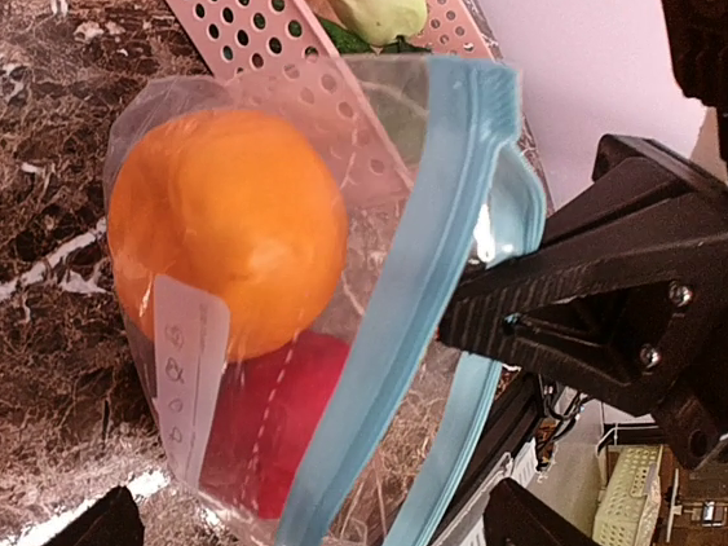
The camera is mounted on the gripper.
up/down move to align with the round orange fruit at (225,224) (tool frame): up by 0.06 m
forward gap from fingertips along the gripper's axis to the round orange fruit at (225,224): 0.03 m
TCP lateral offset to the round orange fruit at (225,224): left by 0.02 m
